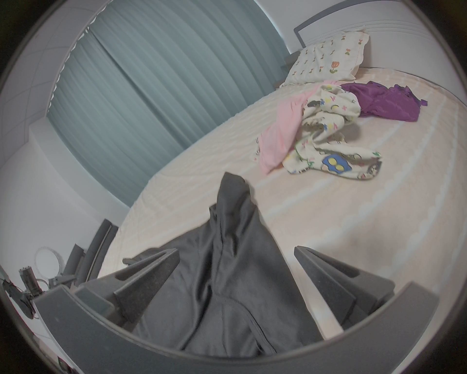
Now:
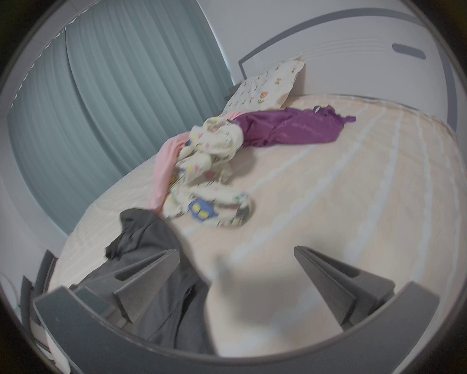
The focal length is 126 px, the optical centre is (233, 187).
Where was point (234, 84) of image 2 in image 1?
[290, 52]
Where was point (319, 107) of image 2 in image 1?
[398, 86]
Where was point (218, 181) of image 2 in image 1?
[342, 141]
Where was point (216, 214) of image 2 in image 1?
[350, 168]
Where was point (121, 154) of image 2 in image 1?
[182, 129]
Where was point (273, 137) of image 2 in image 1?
[369, 109]
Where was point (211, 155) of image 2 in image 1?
[343, 117]
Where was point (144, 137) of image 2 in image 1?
[203, 111]
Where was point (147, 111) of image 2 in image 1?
[204, 86]
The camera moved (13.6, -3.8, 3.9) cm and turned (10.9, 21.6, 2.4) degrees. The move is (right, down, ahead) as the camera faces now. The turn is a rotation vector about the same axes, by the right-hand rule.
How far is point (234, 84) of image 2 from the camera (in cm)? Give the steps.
Same point in image 1: (290, 52)
Lens distortion: too large to triangulate
Depth by eye ≈ 120.3 cm
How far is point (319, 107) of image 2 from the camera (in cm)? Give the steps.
Same point in image 1: (398, 86)
Lens distortion: too large to triangulate
Depth by eye ≈ 28.5 cm
